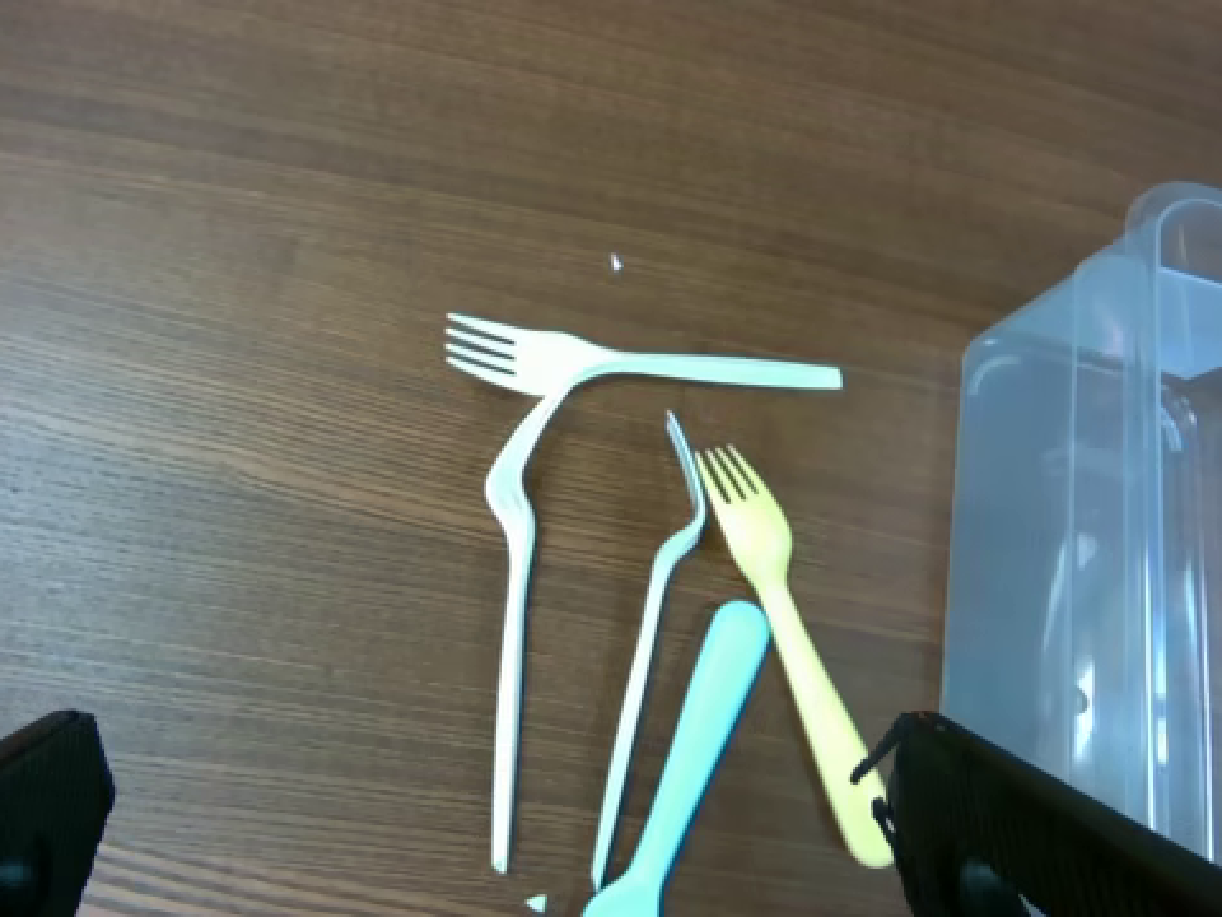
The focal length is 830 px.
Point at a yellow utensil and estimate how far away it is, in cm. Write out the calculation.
Position in the image: (752, 520)
Edges: (724, 449), (887, 863)
Size in pixels = √((887 - 724)² + (863 - 449)²) = 445 px
Physical size ≈ 16.0 cm
Depth = focal length · physical size / size in pixels = 830 · 16.0 / 445 = 29.8 cm
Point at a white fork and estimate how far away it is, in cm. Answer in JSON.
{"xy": [528, 360], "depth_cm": 32.5}
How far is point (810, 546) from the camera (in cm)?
32.2
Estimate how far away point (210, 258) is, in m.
0.320
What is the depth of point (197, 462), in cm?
29.8
